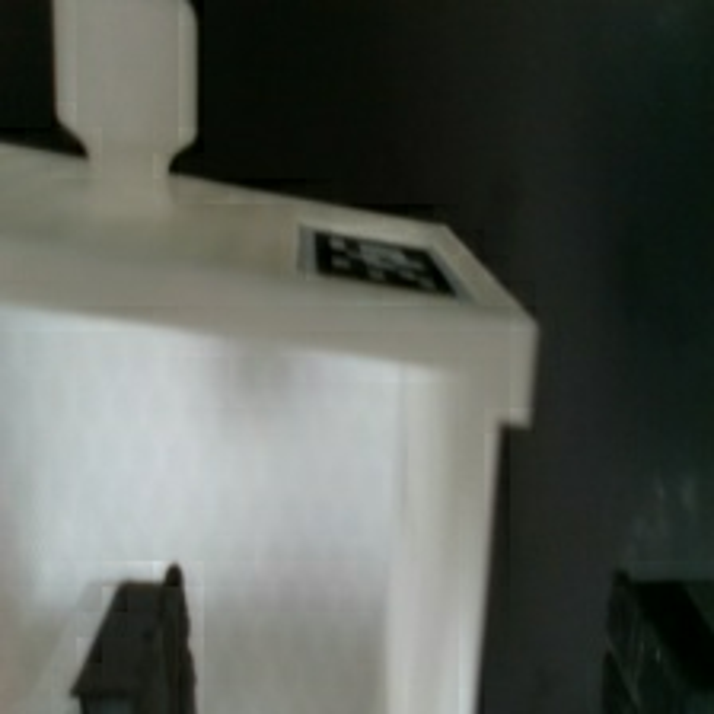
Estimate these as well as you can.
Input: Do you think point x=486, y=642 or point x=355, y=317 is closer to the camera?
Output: Point x=355, y=317.
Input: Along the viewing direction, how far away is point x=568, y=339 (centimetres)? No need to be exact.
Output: 12 centimeters.
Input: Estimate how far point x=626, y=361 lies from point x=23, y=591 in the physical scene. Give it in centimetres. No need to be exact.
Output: 14 centimeters.
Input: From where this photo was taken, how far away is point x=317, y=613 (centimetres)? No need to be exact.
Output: 12 centimeters.
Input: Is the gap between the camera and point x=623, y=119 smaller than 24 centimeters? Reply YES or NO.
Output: YES.
